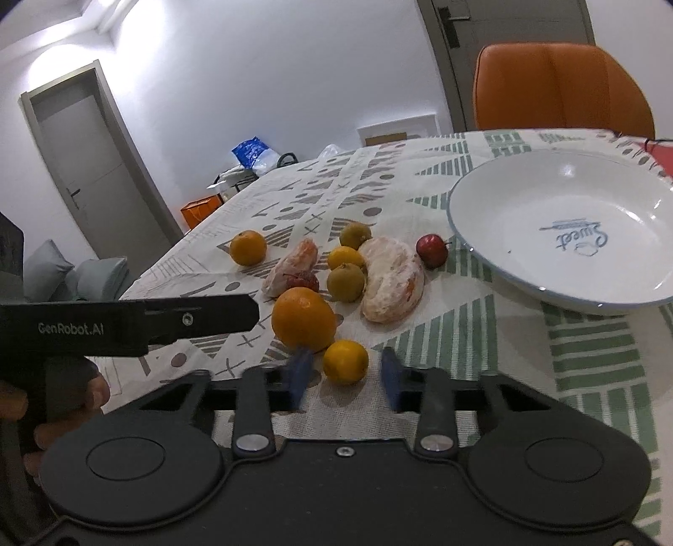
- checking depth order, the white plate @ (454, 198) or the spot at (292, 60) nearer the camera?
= white plate @ (454, 198)
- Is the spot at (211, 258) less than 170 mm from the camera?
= No
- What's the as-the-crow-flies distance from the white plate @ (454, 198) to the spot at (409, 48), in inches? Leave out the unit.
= 60.9
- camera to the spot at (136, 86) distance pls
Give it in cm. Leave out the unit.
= 182.5
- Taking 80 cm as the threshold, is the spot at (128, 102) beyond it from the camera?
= Yes
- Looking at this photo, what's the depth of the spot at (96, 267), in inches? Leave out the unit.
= 55.7
